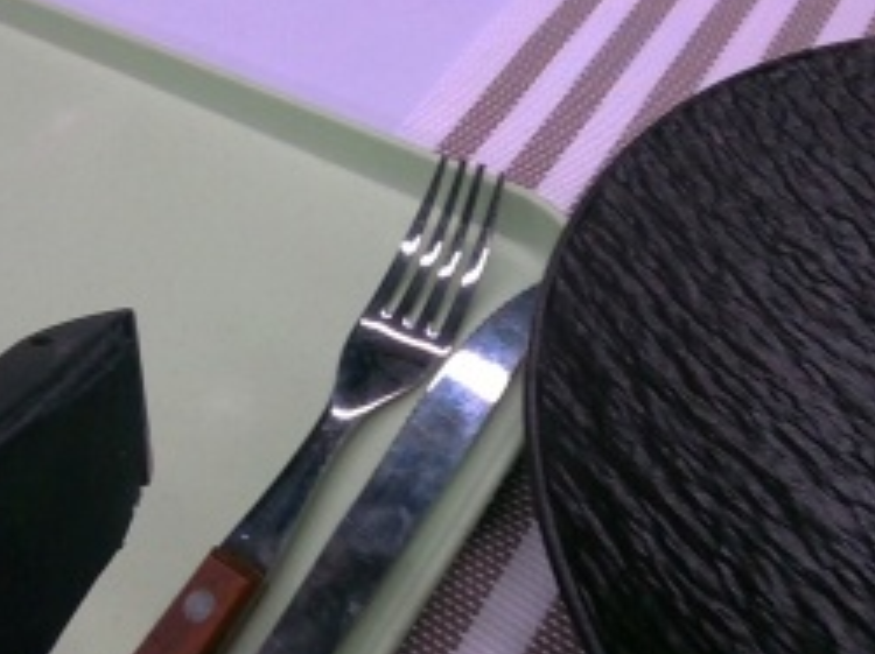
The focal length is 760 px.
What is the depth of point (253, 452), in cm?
17.1
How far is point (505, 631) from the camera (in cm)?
14.5
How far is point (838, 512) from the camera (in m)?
0.140
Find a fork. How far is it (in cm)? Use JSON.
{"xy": [404, 330], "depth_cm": 18.3}
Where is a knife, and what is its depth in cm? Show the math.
Location: (467, 386)
Endpoints: (364, 487), (417, 522)
Apparent size = sqrt((417 - 364)**2 + (522 - 487)**2) = 64 px
Physical size ~ 1.3 cm
Depth = focal length * physical size / apparent size = 760 * 1.3 / 64 = 15.4 cm
